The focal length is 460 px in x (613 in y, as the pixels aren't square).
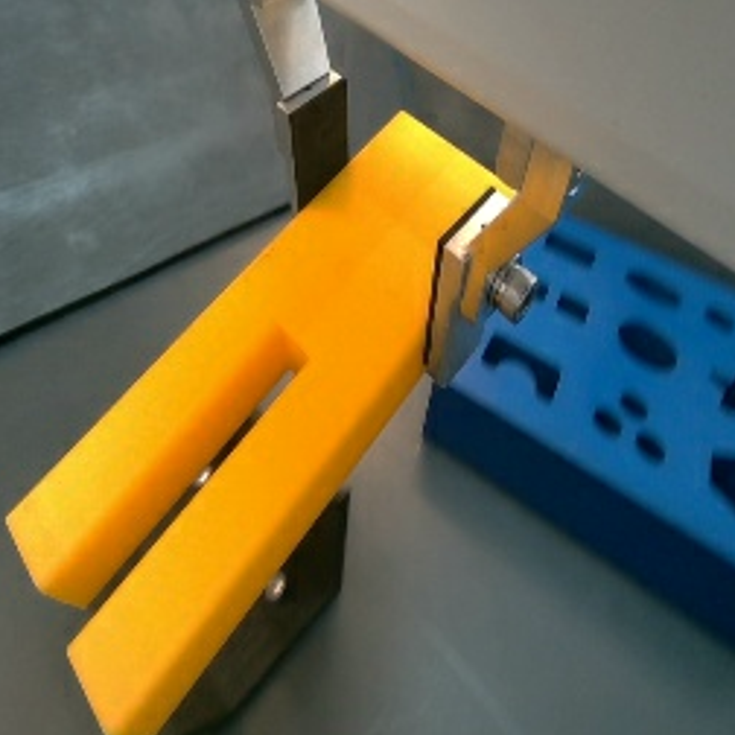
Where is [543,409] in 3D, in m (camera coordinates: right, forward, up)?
(0.114, 0.296, -0.021)

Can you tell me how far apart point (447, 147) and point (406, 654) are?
7.97 inches

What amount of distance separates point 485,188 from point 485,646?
20.3 cm

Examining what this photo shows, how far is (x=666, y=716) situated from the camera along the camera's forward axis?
24.7 centimetres

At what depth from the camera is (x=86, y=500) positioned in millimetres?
105

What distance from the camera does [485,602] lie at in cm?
27.3

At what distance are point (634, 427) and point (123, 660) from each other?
0.990ft

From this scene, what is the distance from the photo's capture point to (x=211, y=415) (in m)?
0.116

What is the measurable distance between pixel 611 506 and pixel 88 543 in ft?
0.900

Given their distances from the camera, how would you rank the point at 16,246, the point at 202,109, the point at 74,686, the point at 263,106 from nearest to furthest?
1. the point at 74,686
2. the point at 16,246
3. the point at 202,109
4. the point at 263,106

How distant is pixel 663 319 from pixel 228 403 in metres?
0.369

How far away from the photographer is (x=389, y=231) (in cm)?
13.2

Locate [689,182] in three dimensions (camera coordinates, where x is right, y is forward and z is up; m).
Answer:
(0.039, 0.056, 0.017)

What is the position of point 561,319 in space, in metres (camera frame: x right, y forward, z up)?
(0.149, 0.352, 0.028)

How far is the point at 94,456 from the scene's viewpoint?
109 mm

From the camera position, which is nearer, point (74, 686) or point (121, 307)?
point (74, 686)

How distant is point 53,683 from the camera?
0.225 meters

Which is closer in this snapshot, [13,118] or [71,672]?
[71,672]

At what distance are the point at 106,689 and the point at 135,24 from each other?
0.474 m

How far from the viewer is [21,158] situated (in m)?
0.362

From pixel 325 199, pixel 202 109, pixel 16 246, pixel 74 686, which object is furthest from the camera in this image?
pixel 202 109

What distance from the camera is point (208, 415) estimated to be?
0.378 feet

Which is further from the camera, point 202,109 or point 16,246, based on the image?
point 202,109
